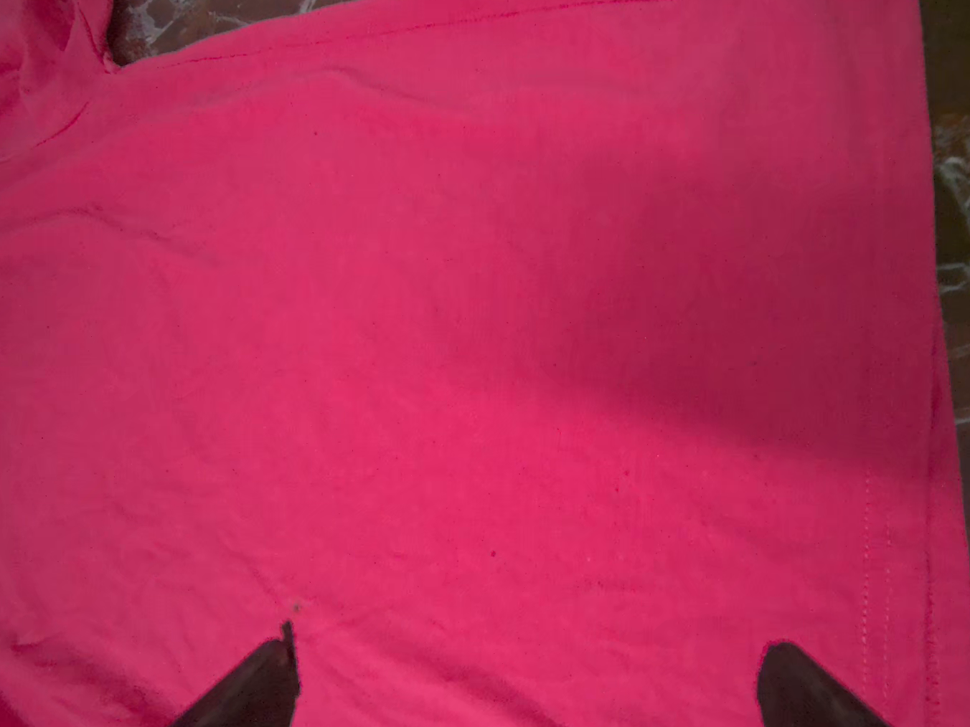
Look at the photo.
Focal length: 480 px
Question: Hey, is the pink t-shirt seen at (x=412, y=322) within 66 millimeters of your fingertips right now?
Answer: no

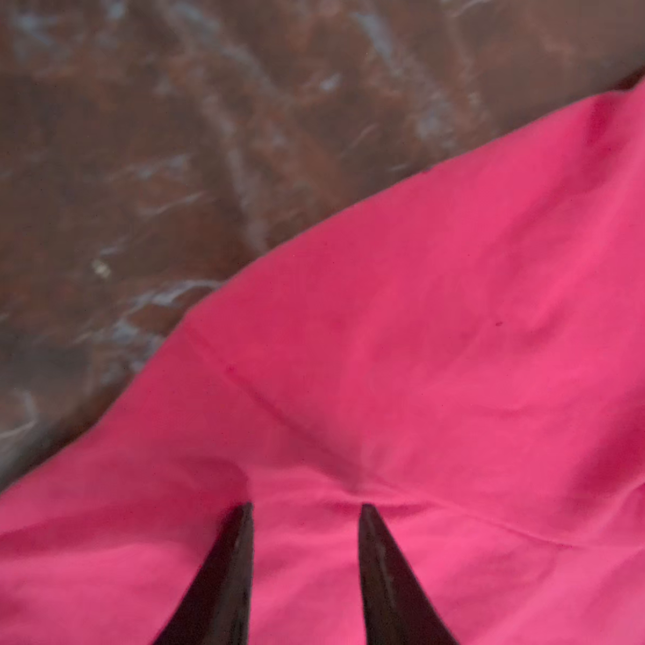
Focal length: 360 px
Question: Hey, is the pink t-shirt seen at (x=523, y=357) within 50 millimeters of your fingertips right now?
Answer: no

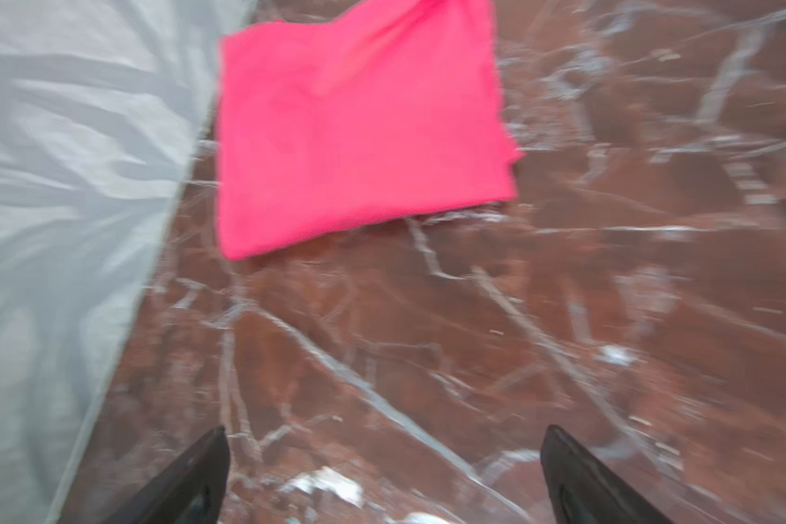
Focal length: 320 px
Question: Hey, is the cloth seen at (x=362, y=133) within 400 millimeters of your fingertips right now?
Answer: yes

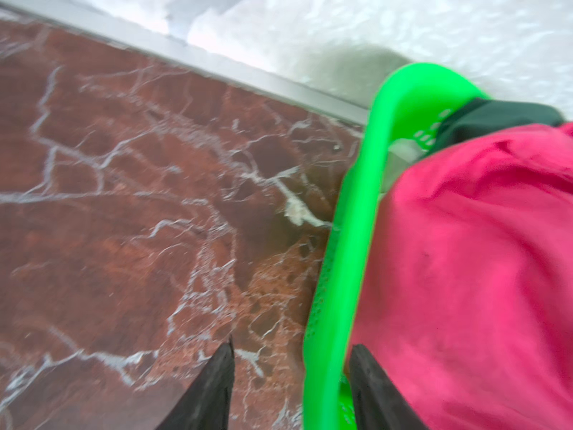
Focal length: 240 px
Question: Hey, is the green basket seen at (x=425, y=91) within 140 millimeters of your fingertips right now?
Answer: no

